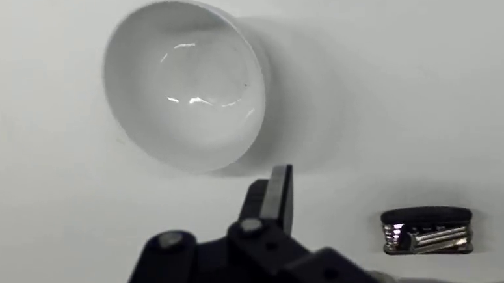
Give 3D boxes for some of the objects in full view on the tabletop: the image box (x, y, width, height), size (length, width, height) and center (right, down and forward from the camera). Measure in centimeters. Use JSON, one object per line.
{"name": "white bowl", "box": [103, 0, 164, 172], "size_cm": [15.2, 12.5, 7.5], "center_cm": [-5.6, -5.5, 44.2]}

